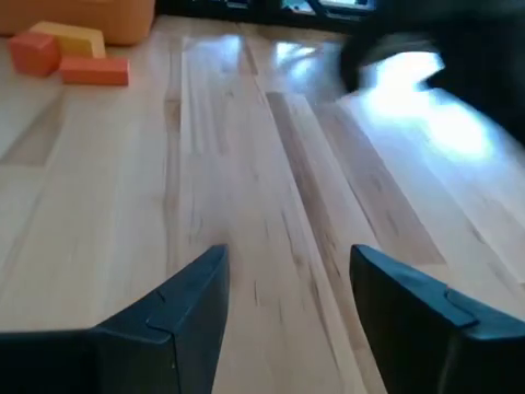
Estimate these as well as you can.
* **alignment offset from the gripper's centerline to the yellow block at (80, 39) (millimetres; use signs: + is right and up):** (-188, 79)
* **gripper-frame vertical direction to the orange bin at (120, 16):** up
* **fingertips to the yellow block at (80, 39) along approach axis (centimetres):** 28.2
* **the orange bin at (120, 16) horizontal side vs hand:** left
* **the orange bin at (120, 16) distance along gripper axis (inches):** 13.0
